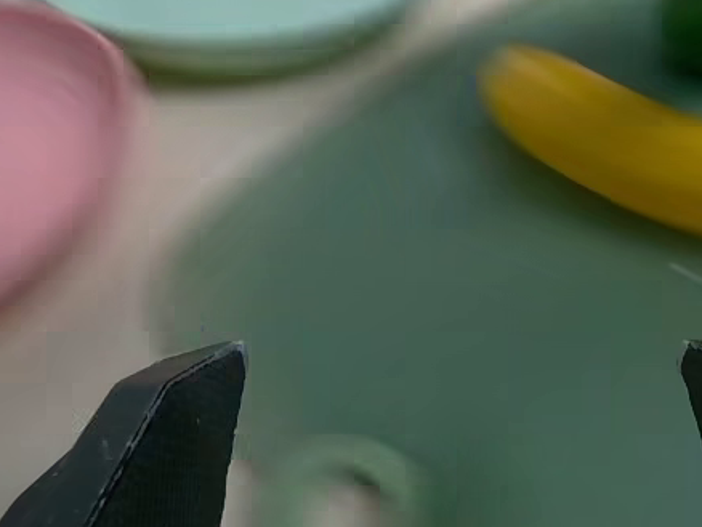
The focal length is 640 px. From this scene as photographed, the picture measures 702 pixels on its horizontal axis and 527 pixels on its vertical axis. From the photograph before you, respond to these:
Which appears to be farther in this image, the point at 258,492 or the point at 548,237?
the point at 548,237

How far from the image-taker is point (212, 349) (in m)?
0.10

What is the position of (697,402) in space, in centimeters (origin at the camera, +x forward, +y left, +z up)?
(9.0, -5.3, -2.1)

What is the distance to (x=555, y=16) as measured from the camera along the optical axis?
11.55 inches

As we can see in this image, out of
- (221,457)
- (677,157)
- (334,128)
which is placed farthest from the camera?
(334,128)

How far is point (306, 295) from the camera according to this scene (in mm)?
187

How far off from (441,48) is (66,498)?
25.6 centimetres

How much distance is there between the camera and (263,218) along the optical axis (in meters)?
0.21

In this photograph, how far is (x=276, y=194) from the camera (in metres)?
0.22

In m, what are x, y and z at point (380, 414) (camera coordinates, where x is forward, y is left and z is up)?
(0.156, -0.007, -0.038)

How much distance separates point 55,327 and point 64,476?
136 mm

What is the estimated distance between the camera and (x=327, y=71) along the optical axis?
0.904ft

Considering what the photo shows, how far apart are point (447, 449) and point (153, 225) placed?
0.407 feet

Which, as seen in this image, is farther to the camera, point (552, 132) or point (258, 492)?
point (552, 132)

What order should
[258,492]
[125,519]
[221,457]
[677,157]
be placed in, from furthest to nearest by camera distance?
[677,157]
[258,492]
[221,457]
[125,519]

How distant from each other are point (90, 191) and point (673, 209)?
0.18 m

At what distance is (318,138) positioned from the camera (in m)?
0.24

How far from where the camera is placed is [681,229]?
0.640 feet

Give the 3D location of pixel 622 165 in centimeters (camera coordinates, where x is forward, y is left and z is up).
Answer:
(18.6, -8.1, 3.0)

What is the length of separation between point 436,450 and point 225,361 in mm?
74

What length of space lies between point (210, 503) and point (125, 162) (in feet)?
0.57

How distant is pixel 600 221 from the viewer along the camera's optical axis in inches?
7.90

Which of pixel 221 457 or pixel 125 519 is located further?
pixel 221 457
